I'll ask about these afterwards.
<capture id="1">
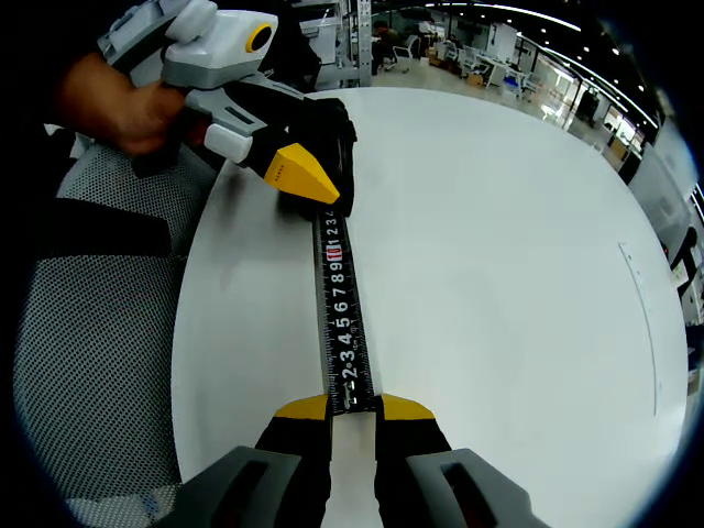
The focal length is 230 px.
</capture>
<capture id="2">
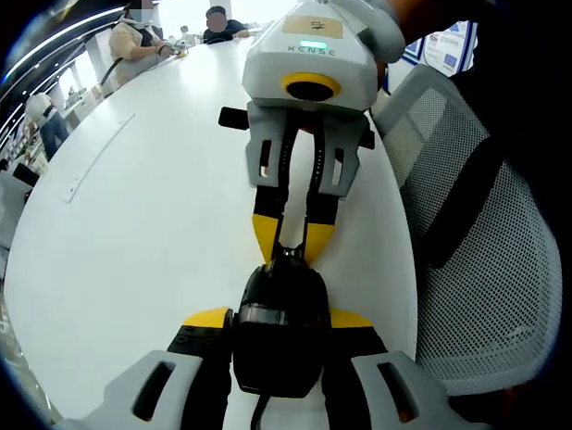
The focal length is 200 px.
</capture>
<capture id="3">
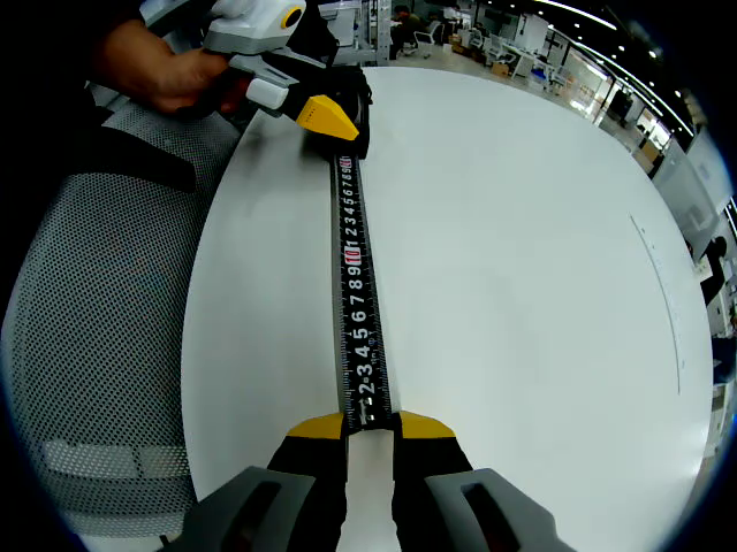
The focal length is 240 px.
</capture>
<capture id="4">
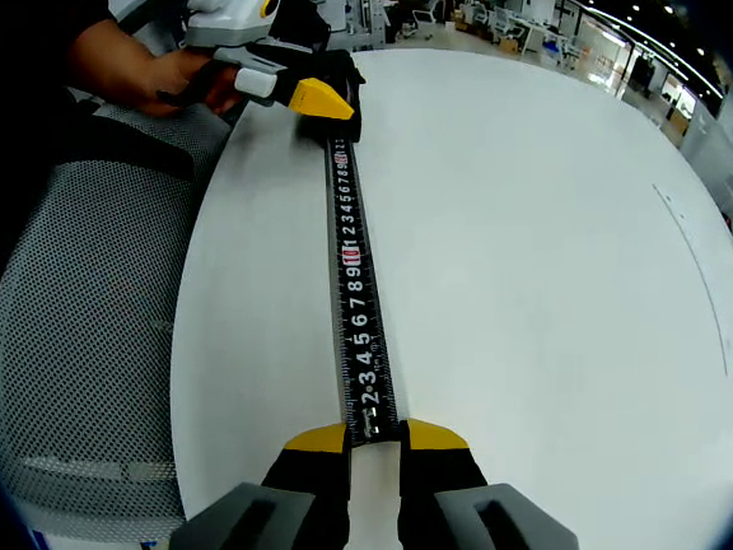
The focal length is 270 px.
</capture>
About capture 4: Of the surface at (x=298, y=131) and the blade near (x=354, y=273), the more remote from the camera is the surface at (x=298, y=131).
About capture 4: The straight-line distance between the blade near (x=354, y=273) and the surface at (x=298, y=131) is 0.190 metres.
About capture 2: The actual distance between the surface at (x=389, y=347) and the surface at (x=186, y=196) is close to 0.277 metres.
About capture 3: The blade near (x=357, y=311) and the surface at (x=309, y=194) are 0.114 metres apart.
